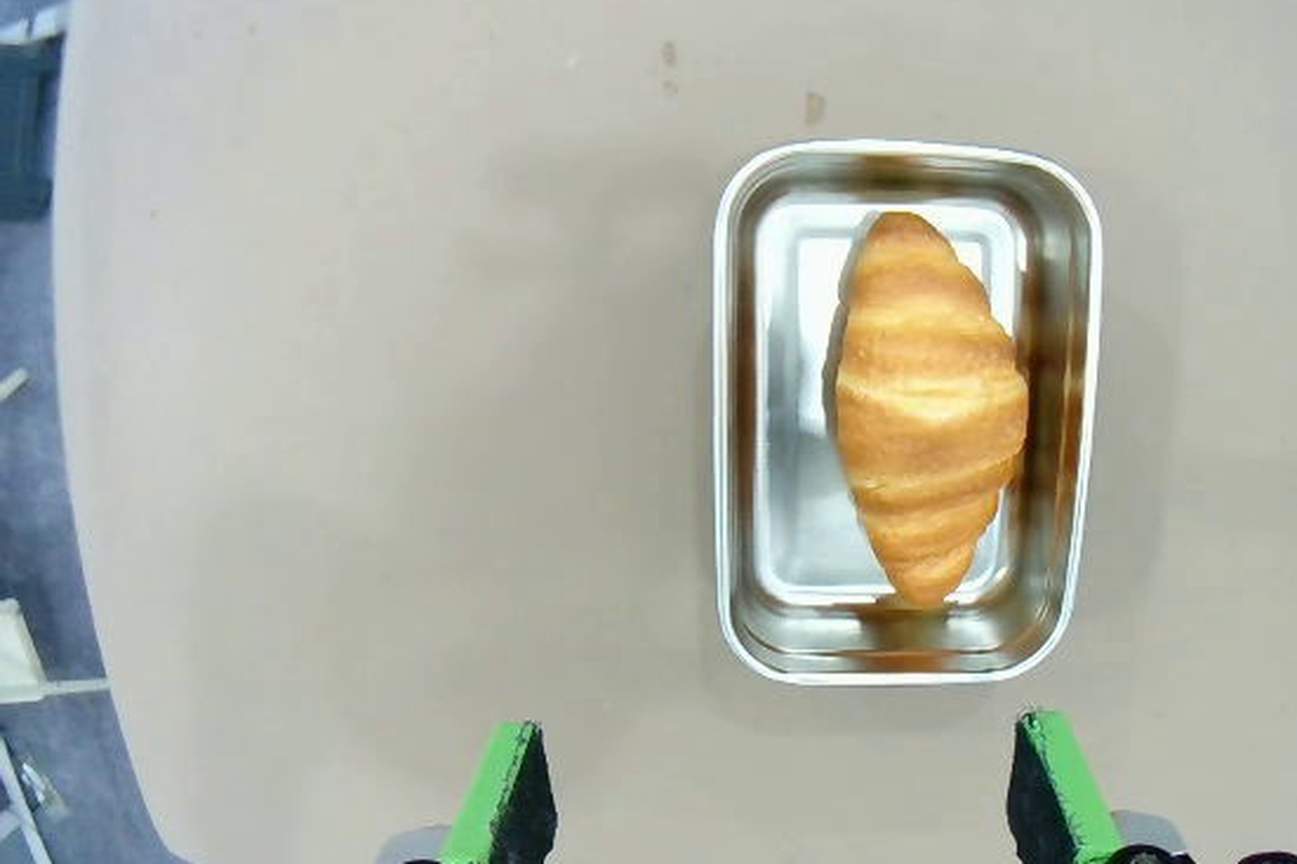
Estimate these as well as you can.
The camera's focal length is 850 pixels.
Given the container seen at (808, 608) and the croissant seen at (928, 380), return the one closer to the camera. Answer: Closer: the croissant
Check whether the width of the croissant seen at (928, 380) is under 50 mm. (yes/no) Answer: no
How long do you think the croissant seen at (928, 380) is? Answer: I make the croissant seen at (928, 380) about 5.5 in.
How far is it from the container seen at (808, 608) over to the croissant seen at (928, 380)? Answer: roughly 4.5 in
